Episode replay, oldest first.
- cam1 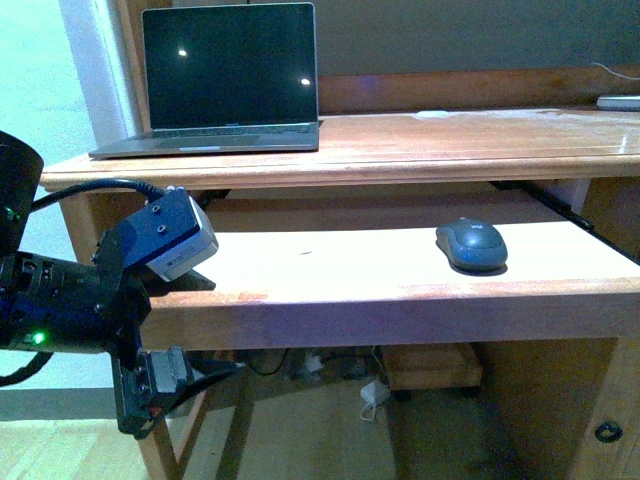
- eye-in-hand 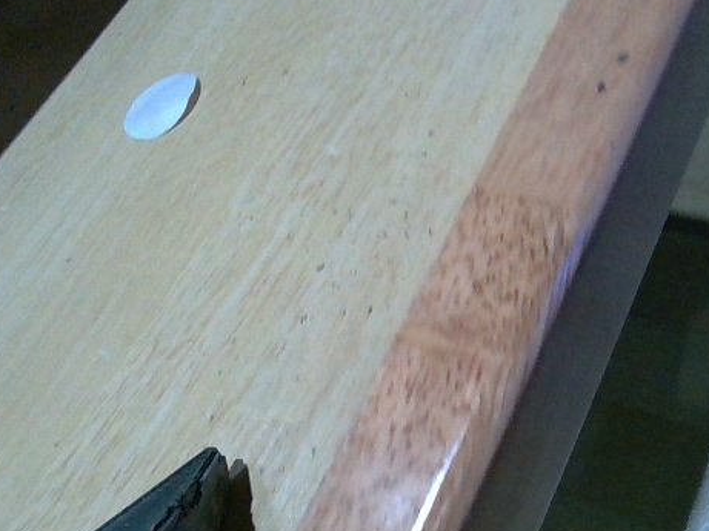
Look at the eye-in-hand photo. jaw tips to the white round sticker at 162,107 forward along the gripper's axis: 96 mm.
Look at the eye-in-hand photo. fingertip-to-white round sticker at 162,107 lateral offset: 78 mm to the left.
